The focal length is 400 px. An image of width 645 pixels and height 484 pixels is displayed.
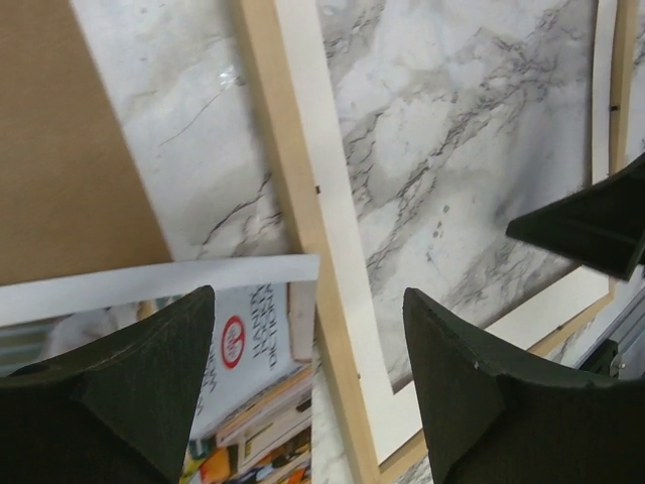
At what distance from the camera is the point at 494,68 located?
26.8 cm

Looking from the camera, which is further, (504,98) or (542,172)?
(542,172)

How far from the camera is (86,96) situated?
15.2cm

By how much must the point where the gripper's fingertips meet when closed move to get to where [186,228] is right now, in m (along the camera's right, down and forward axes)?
(-0.058, -0.027, 0.035)

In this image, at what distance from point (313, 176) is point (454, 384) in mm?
131

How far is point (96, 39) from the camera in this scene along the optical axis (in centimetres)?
15.0

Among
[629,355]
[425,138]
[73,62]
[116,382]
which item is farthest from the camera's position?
[629,355]

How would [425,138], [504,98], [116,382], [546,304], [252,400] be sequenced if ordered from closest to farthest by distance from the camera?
[116,382] < [252,400] < [425,138] < [504,98] < [546,304]

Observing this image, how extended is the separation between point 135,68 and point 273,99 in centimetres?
5.8

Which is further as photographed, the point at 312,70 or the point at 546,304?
the point at 546,304

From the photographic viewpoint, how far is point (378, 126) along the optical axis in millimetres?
229

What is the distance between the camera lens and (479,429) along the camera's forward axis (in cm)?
7.7

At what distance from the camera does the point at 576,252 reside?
25.2cm

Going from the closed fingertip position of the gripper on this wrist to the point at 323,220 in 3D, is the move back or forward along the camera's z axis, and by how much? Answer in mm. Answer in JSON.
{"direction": "forward", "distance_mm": 58}

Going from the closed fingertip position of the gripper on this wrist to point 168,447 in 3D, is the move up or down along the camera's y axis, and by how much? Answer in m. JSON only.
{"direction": "down", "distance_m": 0.035}

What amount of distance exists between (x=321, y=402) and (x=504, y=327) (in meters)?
0.18

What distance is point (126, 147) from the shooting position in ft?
0.54

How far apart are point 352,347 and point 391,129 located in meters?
0.14

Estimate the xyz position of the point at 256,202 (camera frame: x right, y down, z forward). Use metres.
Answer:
(-0.035, -0.023, 0.200)

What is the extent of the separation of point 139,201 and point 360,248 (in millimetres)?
126

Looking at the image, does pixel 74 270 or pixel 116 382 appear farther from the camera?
pixel 74 270

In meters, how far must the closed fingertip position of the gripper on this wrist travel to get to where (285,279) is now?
0.06

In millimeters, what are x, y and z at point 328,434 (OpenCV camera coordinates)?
(1, 125, 263)

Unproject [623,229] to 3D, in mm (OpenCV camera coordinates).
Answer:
(177, -10, 233)

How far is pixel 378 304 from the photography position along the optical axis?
0.854 feet

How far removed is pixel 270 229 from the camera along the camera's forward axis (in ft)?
0.68

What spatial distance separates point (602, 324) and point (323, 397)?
1.236ft
